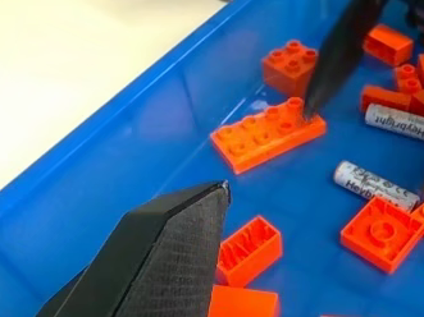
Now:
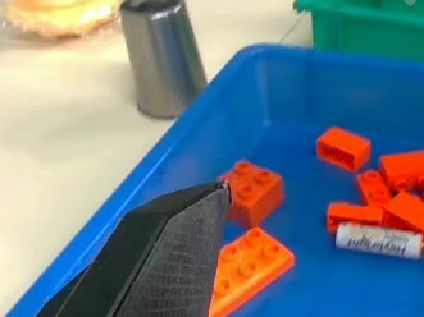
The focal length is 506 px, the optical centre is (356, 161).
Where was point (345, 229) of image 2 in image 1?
[374, 108]
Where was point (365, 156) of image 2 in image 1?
[406, 52]
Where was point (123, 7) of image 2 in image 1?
out of view
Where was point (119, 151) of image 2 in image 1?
[191, 23]
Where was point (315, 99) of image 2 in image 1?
out of view
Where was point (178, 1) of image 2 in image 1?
out of view
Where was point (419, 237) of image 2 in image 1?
out of view
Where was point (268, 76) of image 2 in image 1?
out of view
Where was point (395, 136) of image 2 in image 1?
out of view
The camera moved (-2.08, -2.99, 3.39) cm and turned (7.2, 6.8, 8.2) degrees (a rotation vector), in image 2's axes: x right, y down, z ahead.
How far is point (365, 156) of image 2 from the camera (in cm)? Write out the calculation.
In image 1: (406, 52)
Lens distortion: small
With the camera's turn undone = (406, 52) rotated by (-7.2, -6.8, -8.2) degrees = (334, 116)
Disparity in y = 116 - 156 = -40 px
Pixels from centre = 116 - 161 = -45 px
Depth = (focal length * move down - pixels from centre * move ahead) / disparity = (506 * (-2.99) - (-45) * 3.39) / (-40) = (-1512.94 - (-152.55)) / (-40) = -1360.39 / (-40) = 34.0 cm
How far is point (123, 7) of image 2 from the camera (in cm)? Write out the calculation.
In image 1: out of view, so can't triangulate
Depth by eye ≈ 34.9 cm
